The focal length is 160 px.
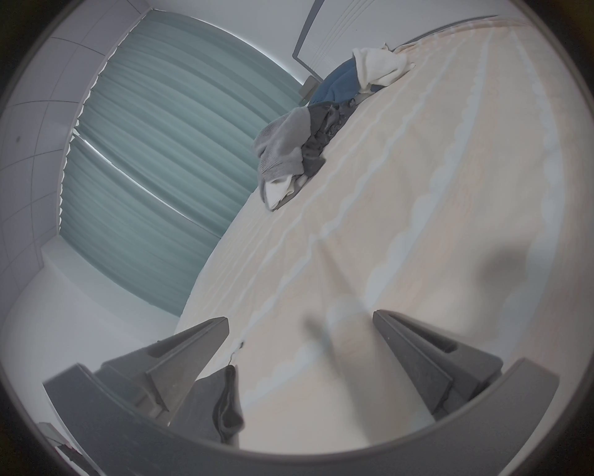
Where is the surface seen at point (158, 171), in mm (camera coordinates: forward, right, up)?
(1171, -1318, 638)

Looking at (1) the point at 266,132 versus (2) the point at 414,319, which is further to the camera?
(1) the point at 266,132

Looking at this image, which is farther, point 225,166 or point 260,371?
point 225,166

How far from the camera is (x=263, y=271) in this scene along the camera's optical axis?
0.226 metres

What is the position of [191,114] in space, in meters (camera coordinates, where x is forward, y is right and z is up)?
(1.036, -0.927, 1.091)

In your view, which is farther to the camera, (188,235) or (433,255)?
(188,235)

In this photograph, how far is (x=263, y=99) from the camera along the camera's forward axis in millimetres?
1140

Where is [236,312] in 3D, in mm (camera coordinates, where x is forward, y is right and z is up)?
(226, -92, -114)

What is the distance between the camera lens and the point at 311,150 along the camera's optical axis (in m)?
0.292

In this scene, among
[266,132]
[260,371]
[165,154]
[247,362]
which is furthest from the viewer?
[165,154]

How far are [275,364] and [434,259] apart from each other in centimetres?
13.6

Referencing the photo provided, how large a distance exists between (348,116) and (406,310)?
43.1cm

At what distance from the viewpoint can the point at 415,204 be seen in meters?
0.091

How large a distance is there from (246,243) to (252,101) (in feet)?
4.742

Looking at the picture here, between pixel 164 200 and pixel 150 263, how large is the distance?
0.858 metres

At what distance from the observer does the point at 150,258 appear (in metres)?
1.497

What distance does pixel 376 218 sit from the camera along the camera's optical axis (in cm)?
11.4

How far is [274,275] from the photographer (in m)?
0.194

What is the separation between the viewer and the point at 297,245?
19.0 centimetres

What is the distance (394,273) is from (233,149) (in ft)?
5.195

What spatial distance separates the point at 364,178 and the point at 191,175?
1.631 meters

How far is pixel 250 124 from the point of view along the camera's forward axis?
121.7 centimetres

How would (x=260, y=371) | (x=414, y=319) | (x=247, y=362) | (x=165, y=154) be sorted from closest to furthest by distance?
(x=414, y=319) < (x=260, y=371) < (x=247, y=362) < (x=165, y=154)
